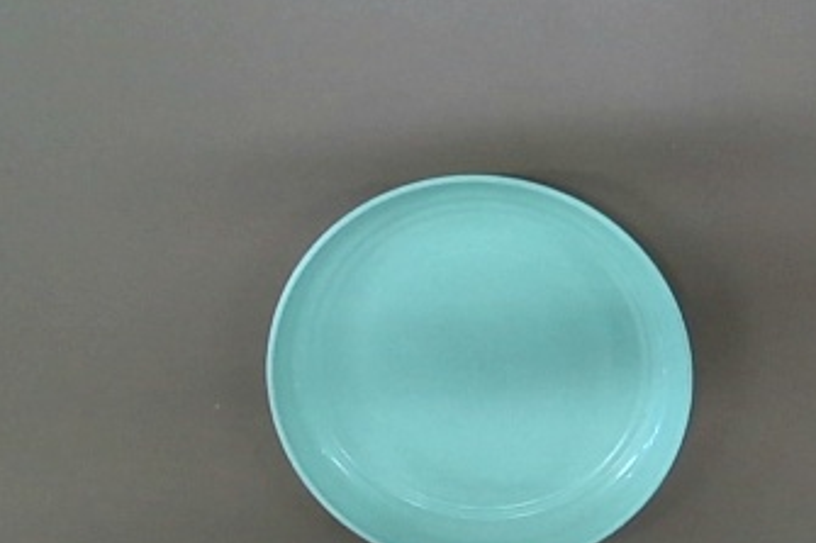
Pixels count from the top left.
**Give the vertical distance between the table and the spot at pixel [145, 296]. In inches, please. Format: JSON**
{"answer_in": 0.0}

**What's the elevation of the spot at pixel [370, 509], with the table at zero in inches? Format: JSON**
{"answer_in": 0.7}

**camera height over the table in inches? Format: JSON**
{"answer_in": 17.0}

